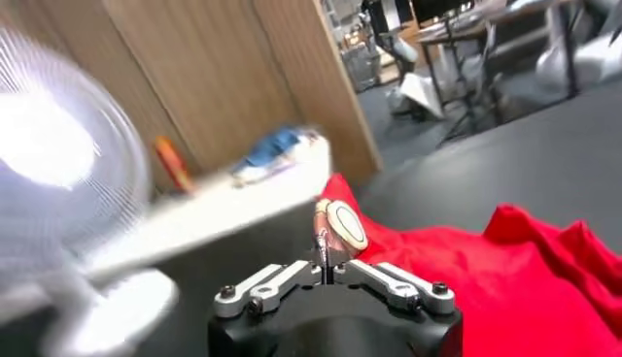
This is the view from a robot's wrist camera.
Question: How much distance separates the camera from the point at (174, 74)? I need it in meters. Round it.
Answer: 1.3 metres

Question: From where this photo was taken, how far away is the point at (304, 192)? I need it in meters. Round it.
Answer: 0.7 metres

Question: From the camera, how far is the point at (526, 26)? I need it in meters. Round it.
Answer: 3.2 metres

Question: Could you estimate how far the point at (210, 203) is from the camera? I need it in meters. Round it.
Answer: 0.9 metres

